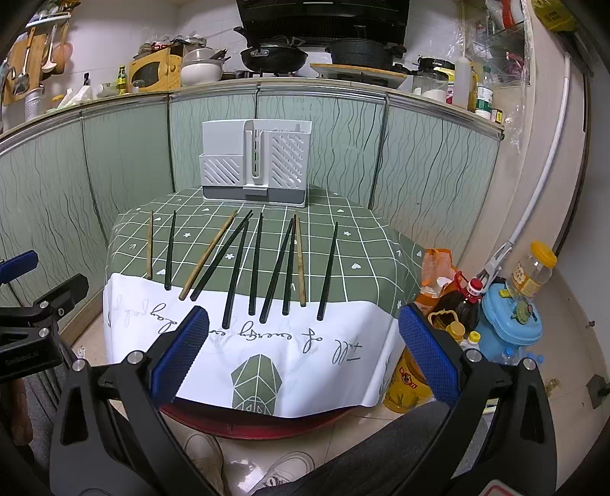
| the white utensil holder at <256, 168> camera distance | 18.5 inches. |
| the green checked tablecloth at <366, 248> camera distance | 15.7 inches. |
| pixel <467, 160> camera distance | 24.4 inches. |
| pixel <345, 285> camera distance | 12.4 inches. |
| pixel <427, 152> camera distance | 25.7 inches. |
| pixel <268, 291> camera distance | 11.6 inches. |
